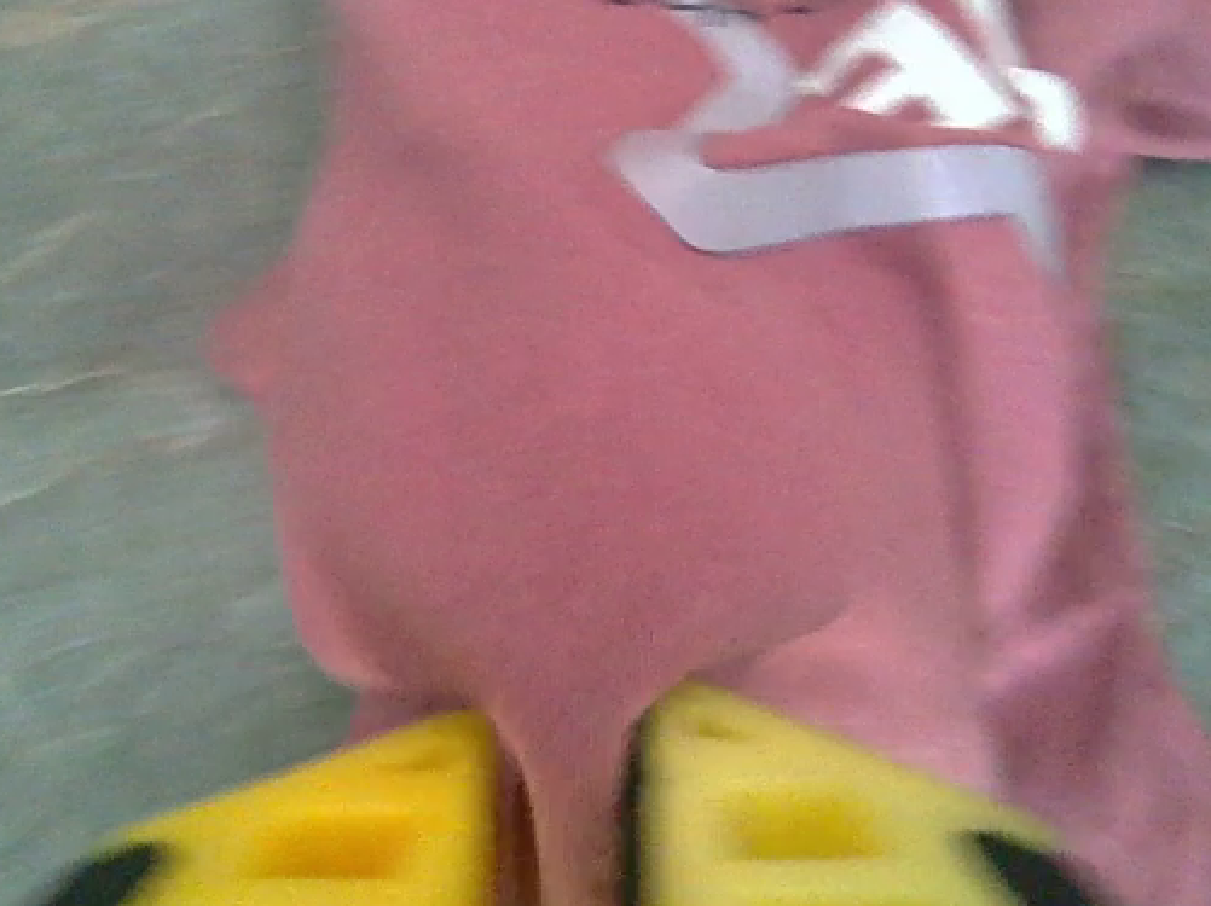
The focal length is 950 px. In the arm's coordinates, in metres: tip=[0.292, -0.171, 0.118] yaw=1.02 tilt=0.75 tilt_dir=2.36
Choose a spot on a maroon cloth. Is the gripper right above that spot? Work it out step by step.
Maroon cloth: at (598, 462)
Spot straight below the gripper: (462, 687)
Offset right in the picture ≈ 0.011 m
Offset up in the picture ≈ 0.032 m
Picture right, in the arm's axes = (cos(yaw), sin(yaw)) = (cos(1.02), sin(1.02)) = (0.523, 0.852)
Picture up, in the arm's axes = (-sin(yaw), cos(yaw)) = (-0.852, 0.523)
Move = offset right * picture right + offset up * picture up = 0.011 * (0.523, 0.852) + 0.032 * (-0.852, 0.523) = (-0.022, 0.026) m
New position = tip + move = (0.292, -0.171) + (-0.022, 0.026) = (0.270, -0.145) m
Distance to move = sqrt((-0.022)^2 + 0.026^2) = 0.034 m
Lined up (within 0.02 m)? 0.034 >= 0.02, so no
